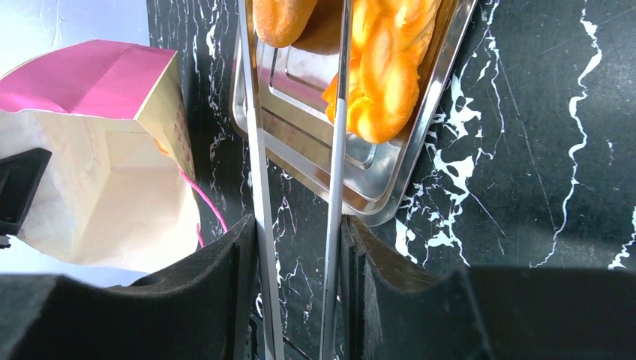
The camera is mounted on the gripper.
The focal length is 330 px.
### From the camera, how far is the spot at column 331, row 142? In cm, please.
28.9 centimetres

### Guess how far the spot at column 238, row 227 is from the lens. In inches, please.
4.8 inches

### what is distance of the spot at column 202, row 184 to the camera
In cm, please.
51.8 centimetres

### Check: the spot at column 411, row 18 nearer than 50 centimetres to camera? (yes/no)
yes

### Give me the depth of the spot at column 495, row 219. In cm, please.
19.7 centimetres

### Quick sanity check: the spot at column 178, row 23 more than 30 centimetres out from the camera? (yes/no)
yes

